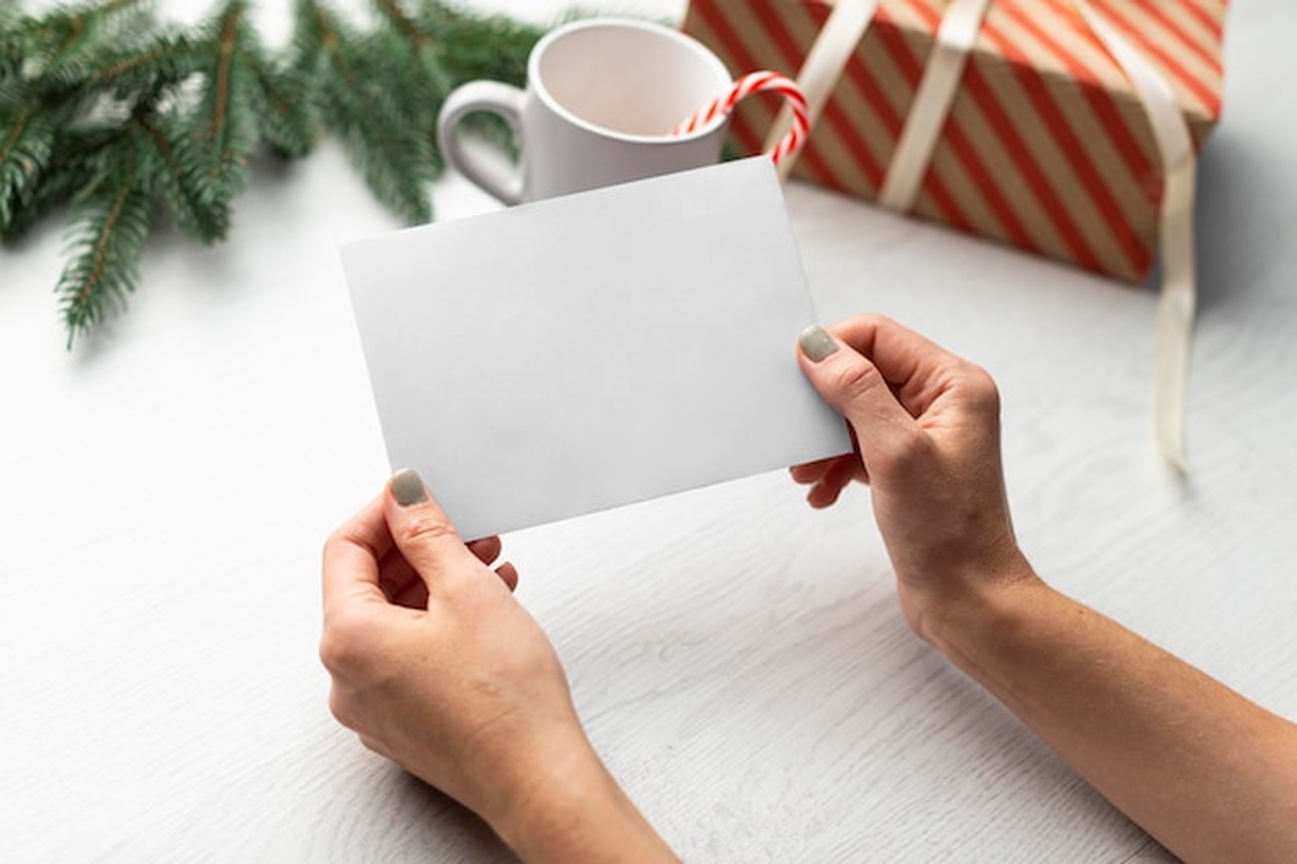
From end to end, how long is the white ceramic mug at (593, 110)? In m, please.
0.122 meters
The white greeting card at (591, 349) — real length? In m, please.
0.162 meters
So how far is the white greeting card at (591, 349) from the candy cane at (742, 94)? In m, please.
0.133 meters
